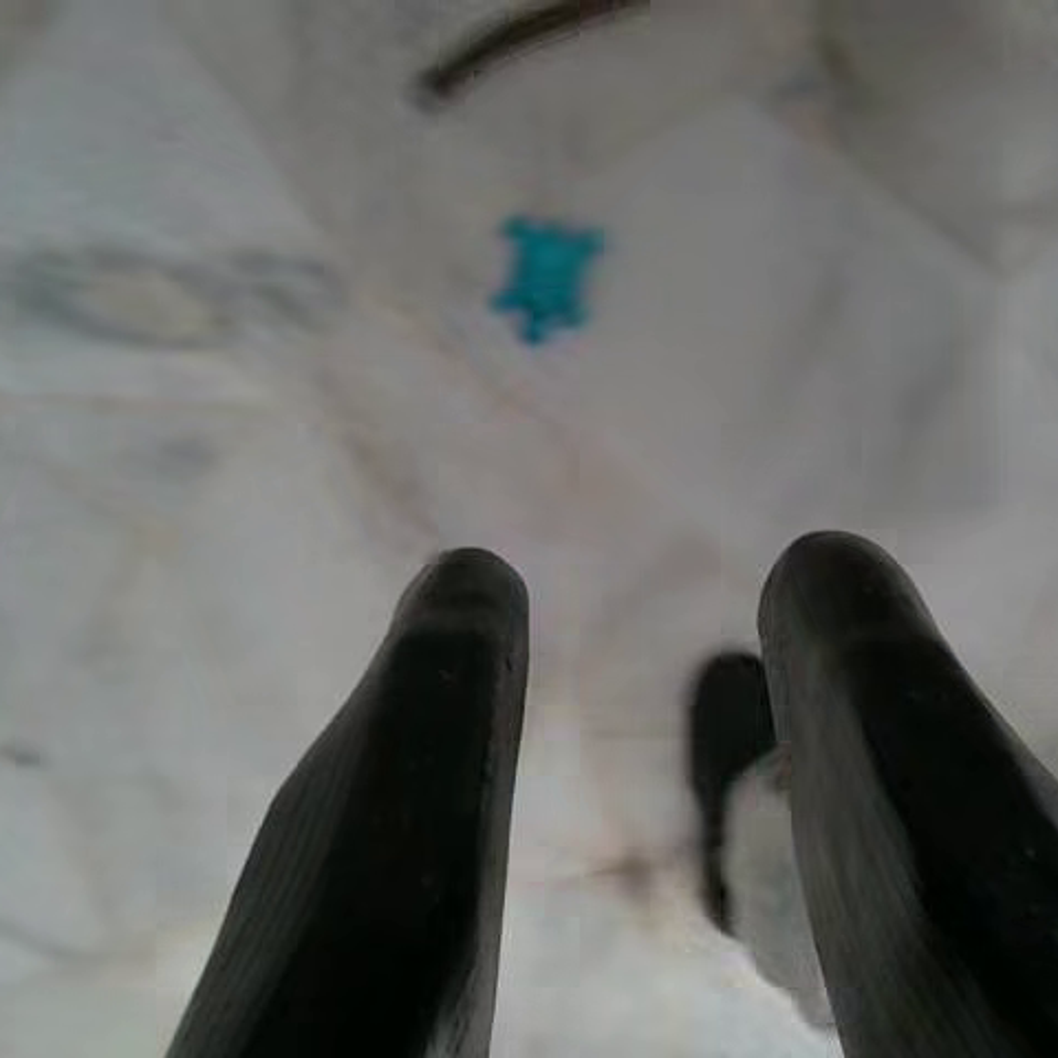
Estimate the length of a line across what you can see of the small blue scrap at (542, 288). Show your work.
Physical span ≈ 8.9 cm
Endpoints: (532, 345), (555, 222)
Apparent span = sqrt((555 - 532)^2 + (345 - 222)^2) = 125 px
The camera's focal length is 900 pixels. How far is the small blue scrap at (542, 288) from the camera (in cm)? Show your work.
Distance = focal length * physical span / apparent span = 900 * 8.9 / 125 = 64.1 cm
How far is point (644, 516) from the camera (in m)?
0.631
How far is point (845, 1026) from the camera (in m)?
0.079
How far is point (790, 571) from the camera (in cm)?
10.2
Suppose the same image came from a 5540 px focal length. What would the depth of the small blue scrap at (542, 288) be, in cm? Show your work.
Distance = focal length * physical span / apparent span = 5540 * 8.9 / 125 = 394.4 cm
